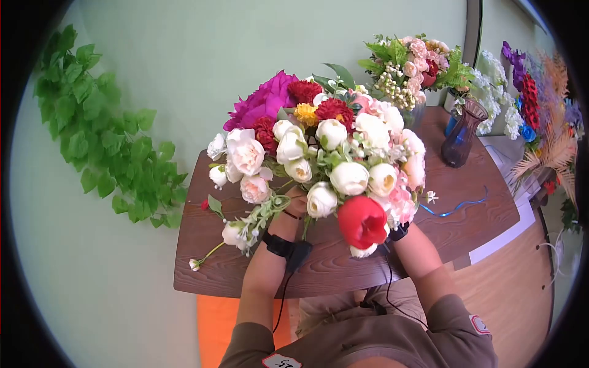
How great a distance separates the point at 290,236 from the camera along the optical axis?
14.55 inches

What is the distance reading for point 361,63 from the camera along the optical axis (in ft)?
1.090

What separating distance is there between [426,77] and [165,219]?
994 millimetres

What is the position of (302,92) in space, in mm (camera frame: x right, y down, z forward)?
(1, -101, 194)

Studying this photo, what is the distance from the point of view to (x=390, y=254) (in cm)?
33.8

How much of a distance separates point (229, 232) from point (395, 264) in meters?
0.350

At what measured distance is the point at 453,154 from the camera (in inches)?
17.67

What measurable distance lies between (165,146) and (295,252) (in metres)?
0.622

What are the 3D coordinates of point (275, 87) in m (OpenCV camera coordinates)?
(-0.031, -0.115, 0.205)

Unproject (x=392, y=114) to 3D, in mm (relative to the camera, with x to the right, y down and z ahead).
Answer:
(94, -72, 171)

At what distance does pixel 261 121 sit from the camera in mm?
193

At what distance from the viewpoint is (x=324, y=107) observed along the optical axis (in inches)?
6.58

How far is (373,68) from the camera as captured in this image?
352 millimetres

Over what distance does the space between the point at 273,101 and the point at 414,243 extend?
0.329 meters

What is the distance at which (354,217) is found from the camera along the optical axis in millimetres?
123

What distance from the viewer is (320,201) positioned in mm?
139
